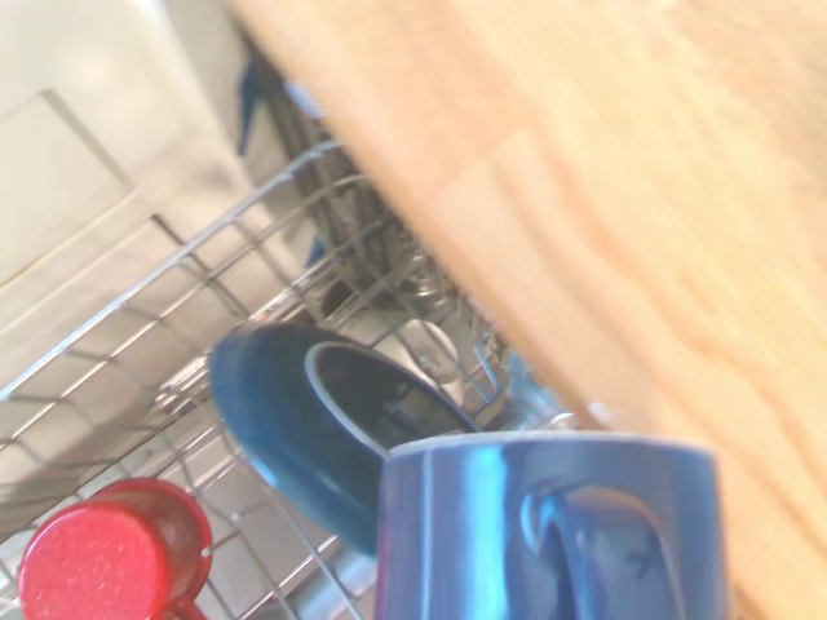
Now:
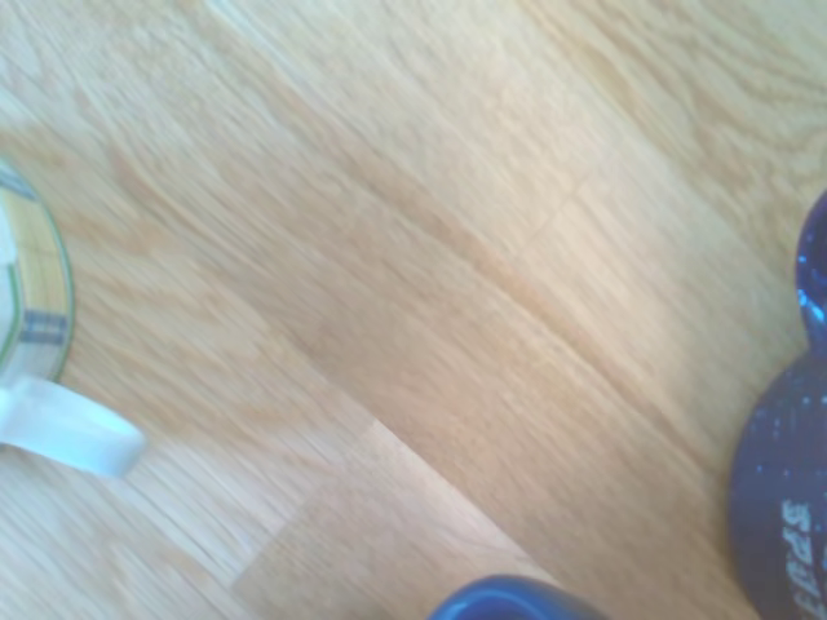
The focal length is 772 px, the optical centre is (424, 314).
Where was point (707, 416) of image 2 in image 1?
out of view
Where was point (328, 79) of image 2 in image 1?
out of view
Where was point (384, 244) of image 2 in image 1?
out of view
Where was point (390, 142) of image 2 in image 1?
out of view
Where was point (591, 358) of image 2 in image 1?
out of view
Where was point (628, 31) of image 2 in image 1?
out of view
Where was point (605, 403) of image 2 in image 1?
out of view
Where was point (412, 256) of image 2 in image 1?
out of view
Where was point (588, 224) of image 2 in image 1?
out of view
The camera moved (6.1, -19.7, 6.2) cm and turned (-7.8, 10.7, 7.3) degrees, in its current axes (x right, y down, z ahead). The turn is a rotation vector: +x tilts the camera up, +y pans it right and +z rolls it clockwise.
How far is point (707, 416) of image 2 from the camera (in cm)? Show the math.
Same point in image 1: out of view, so can't triangulate
Depth by eye: about 20.4 cm
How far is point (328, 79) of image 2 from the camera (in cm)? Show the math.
Same point in image 1: out of view, so can't triangulate
Depth by eye: about 18.5 cm
